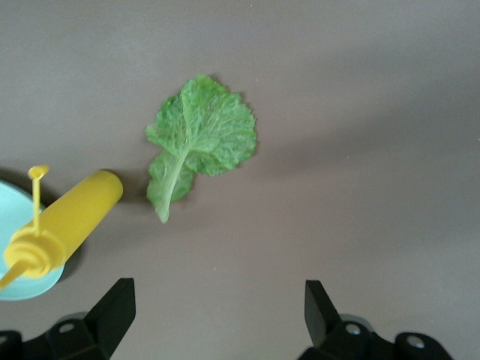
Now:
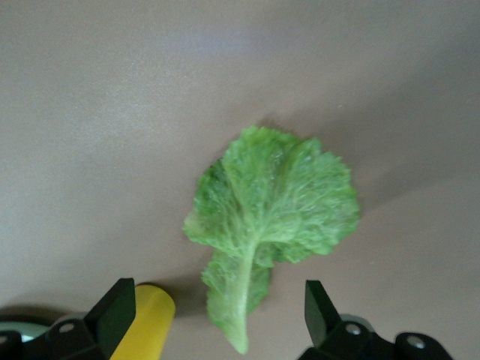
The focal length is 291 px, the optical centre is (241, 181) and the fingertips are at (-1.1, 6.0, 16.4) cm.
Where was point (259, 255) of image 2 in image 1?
[189, 160]
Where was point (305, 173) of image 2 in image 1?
[228, 113]
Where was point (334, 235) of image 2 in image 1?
[237, 157]
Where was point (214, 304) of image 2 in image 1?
[152, 187]
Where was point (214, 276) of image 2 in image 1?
[157, 167]
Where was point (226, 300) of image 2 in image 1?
[161, 184]
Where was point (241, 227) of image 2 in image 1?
[182, 138]
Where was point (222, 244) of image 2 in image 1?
[168, 145]
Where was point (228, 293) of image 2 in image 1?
[163, 180]
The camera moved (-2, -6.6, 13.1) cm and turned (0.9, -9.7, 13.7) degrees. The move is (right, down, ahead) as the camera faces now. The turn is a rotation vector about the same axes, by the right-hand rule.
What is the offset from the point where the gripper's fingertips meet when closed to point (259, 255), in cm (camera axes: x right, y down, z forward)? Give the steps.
Same point in image 1: (189, 160)
Lens distortion: small
Corrected for the turn = (189, 160) rotated by (-0.9, 9.7, -13.7) degrees = (235, 172)
Disparity in y = 172 - 255 = -83 px
Pixels from centre = 172 - 181 = -9 px
Depth = (focal length × move down - pixels from centre × move ahead) / disparity = (291 × (-6.6) - (-9) × 13.1) / (-83) = (-1920.6 - (-117.9)) / (-83) = -1802.7 / (-83) = 21.7 cm
Right of the camera = (x - centre x) × depth / focal length = (259 - 241) × 21.7 / 291 = 1.3 cm
Down from the camera = (y - centre y) × depth / focal length = (255 - 181) × 21.7 / 291 = 5.5 cm
From the fingertips = (right, down, depth) - fingertips = (1.3, 5.5, 21.7) - (-1.1, 6.0, 16.4) = (2.4, -0.5, 5.3) cm
Between the fingers? no
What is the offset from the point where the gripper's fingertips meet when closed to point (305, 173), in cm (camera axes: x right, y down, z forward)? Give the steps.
Same point in image 1: (228, 113)
Lens distortion: small
Corrected for the turn = (228, 113) rotated by (-0.9, 9.7, -13.7) degrees = (262, 117)
Disparity in y = 117 - 173 = -56 px
Pixels from centre = 117 - 181 = -64 px
Depth = (focal length × move down - pixels from centre × move ahead) / disparity = (291 × (-6.6) - (-64) × 13.1) / (-56) = (-1920.6 - (-838.4)) / (-56) = -1082.2 / (-56) = 19.3 cm
Right of the camera = (x - centre x) × depth / focal length = (305 - 241) × 19.3 / 291 = 4.2 cm
Down from the camera = (y - centre y) × depth / focal length = (173 - 181) × 19.3 / 291 = -0.5 cm
From the fingertips = (right, down, depth) - fingertips = (4.2, -0.5, 19.3) - (-1.1, 6.0, 16.4) = (5.3, -6.5, 2.9) cm
Between the fingers? no
